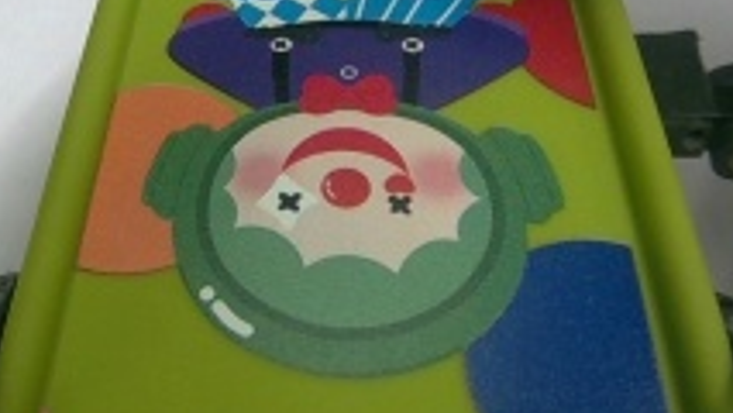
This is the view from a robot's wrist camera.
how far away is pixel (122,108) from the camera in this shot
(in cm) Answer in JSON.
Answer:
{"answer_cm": 10.2}
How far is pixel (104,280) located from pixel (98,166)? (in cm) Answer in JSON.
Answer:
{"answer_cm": 1.7}
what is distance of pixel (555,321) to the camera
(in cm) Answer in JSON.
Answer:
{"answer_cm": 8.5}
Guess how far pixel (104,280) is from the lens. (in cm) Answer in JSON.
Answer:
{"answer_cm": 8.5}
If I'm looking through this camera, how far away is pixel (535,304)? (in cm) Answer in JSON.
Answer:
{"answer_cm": 8.7}
